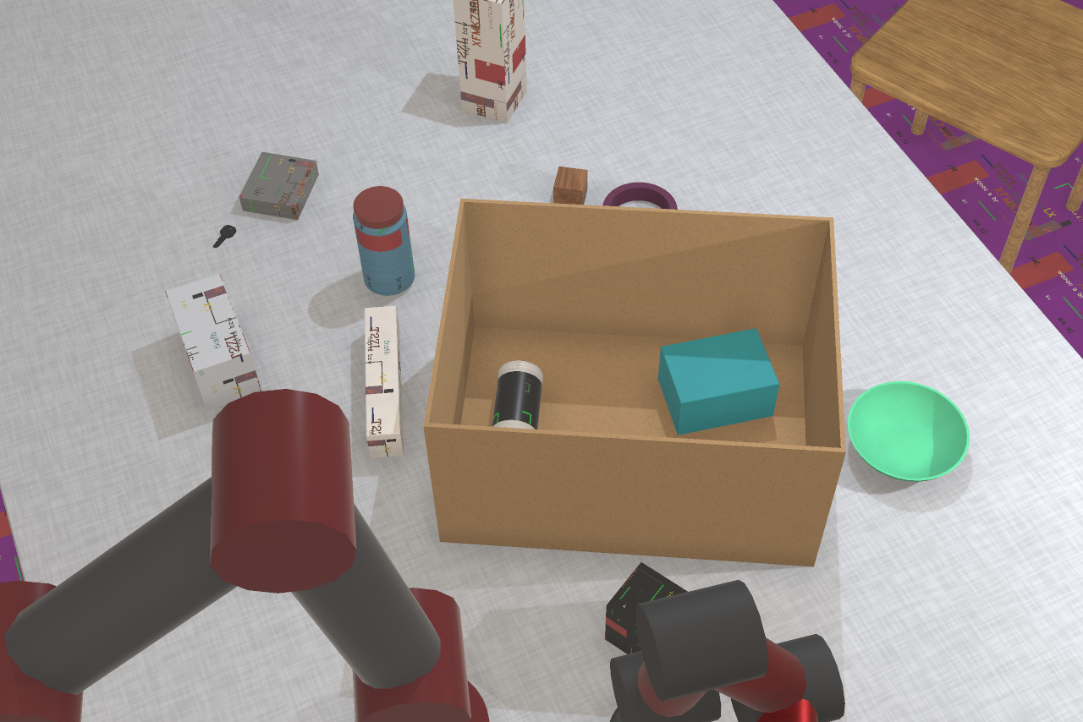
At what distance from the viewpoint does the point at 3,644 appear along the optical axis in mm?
1052

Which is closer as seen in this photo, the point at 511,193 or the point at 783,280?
the point at 783,280

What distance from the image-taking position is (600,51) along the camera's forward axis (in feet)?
6.604

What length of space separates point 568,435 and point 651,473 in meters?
0.099

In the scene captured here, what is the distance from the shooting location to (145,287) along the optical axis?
5.779 ft

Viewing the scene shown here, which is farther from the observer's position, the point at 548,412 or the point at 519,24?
the point at 519,24

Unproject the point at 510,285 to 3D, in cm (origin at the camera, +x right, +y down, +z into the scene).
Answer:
(-3.6, -8.7, 164.4)

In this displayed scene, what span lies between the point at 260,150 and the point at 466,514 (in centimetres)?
67.6

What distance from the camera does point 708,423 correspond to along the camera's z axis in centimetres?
160.6

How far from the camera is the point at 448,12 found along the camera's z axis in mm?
2069

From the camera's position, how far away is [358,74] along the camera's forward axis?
199.1 centimetres

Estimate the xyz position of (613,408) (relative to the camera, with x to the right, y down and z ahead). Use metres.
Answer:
(0.083, 0.055, 1.636)

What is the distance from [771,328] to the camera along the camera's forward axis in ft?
5.469

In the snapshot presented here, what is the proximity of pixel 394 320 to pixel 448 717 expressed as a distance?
0.567 meters

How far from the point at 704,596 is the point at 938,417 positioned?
637mm

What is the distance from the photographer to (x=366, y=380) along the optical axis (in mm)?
1613

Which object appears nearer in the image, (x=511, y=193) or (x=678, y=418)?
(x=678, y=418)
